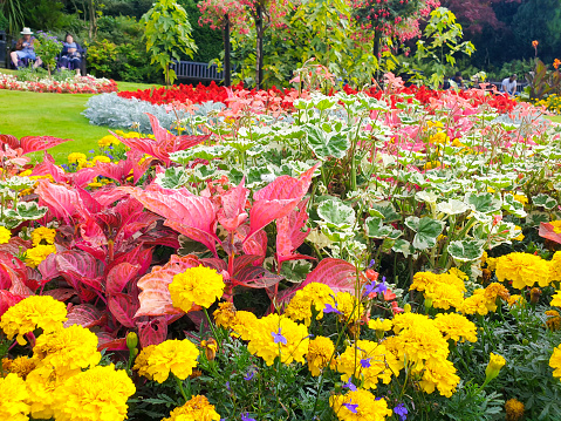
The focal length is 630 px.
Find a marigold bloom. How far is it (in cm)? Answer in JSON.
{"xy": [67, 350], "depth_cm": 48.9}
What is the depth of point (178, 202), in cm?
64.3
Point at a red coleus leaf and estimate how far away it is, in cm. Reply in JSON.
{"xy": [182, 211], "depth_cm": 64.7}
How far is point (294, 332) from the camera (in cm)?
51.6
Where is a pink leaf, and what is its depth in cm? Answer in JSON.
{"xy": [159, 286], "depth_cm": 61.1}
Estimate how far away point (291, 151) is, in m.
0.911
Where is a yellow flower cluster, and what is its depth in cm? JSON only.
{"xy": [168, 360], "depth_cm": 49.5}
